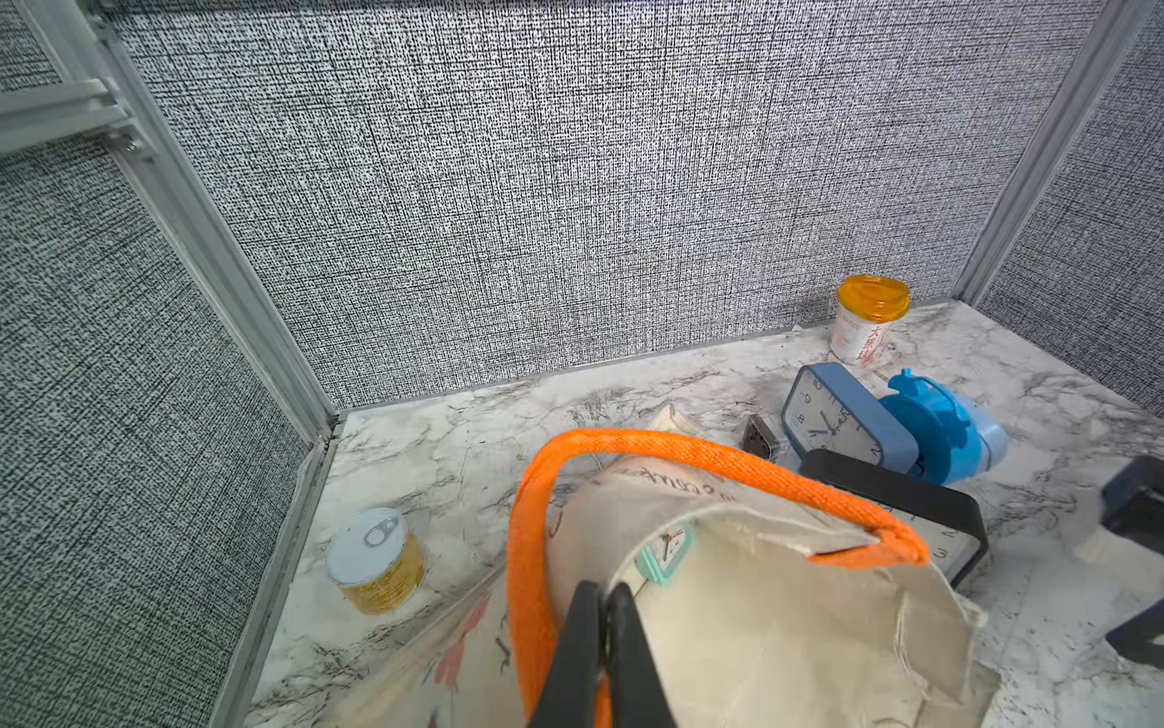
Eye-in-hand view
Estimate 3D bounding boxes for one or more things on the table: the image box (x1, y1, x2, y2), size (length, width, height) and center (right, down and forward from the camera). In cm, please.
yellow tin can: [326, 507, 424, 615], [7.1, 7.0, 6.0], [-19.7, 18.8, 40.4] cm

